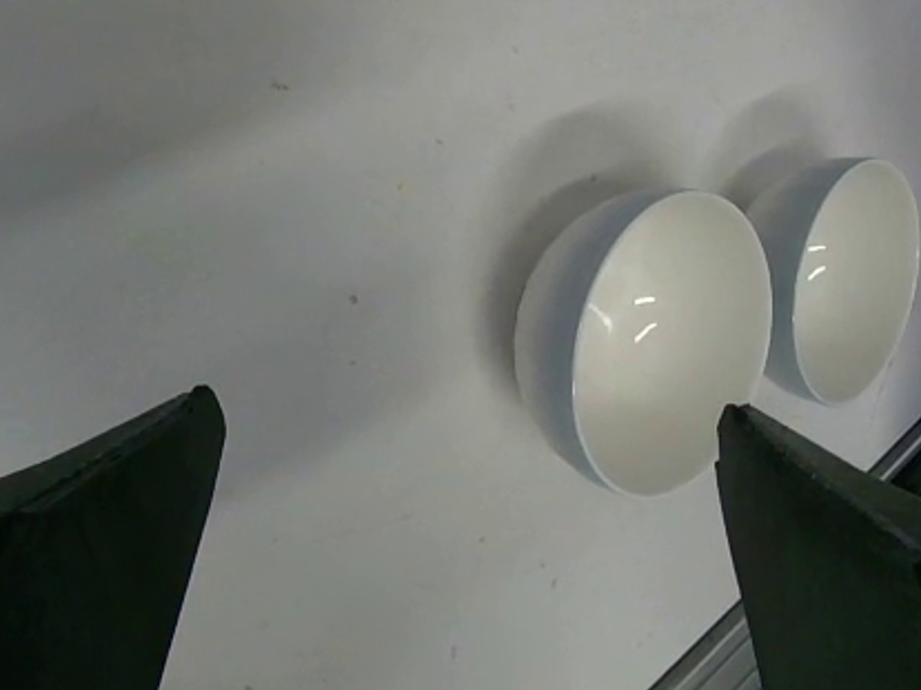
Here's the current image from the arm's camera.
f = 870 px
Distance the end effector must still advance to draw level with the white bowl seen at (644, 311)? Answer in millimeters. Format: JSON
Answer:
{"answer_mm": 160}
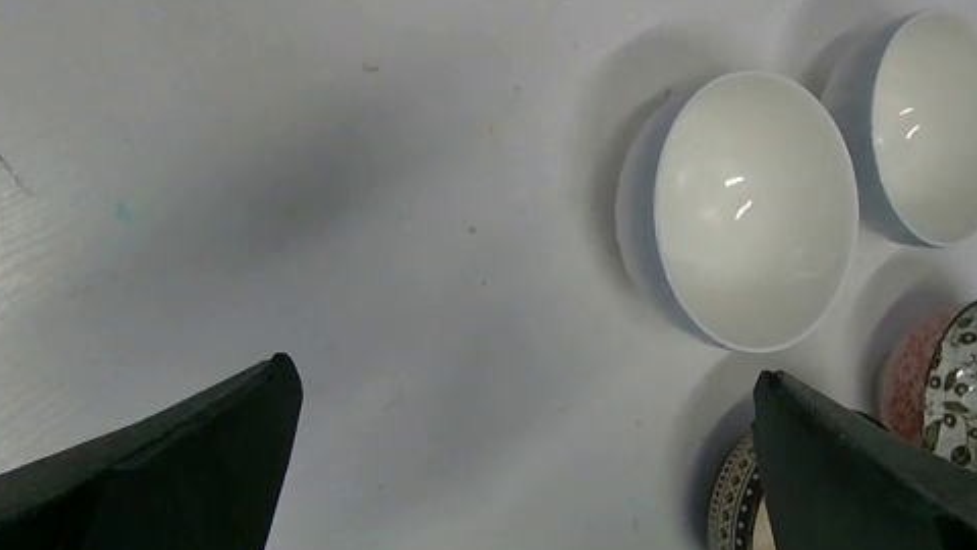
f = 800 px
Distance the end effector must still advance to draw level with the white bowl seen at (735, 192)? Answer in millimeters. Format: JSON
Answer:
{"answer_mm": 201}
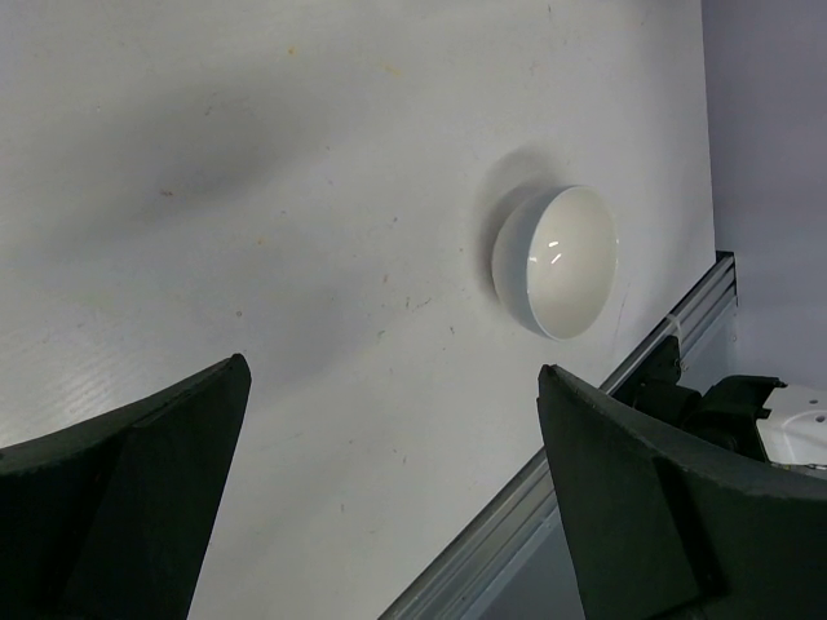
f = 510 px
Distance the end effector must still advance to draw level with the white bowl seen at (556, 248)? Answer in millimeters. Format: JSON
Answer:
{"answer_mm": 235}
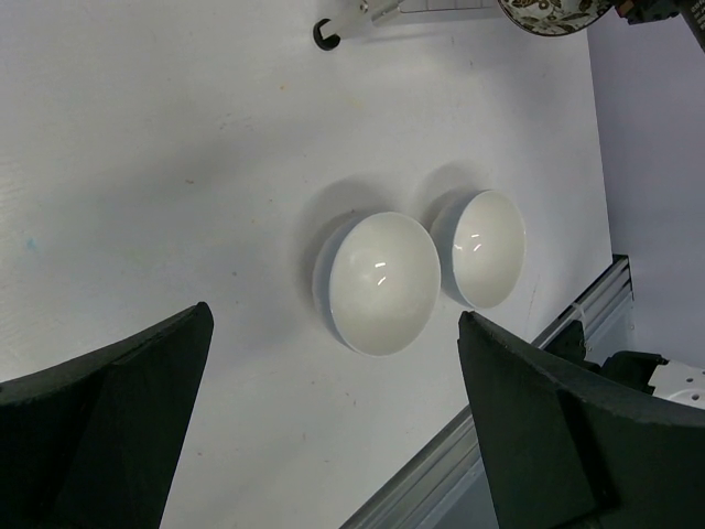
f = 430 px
Distance the end effector must still advance to draw level with the patterned bowl seen at (542, 17)? Answer in millimeters. Format: JSON
Answer:
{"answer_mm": 289}
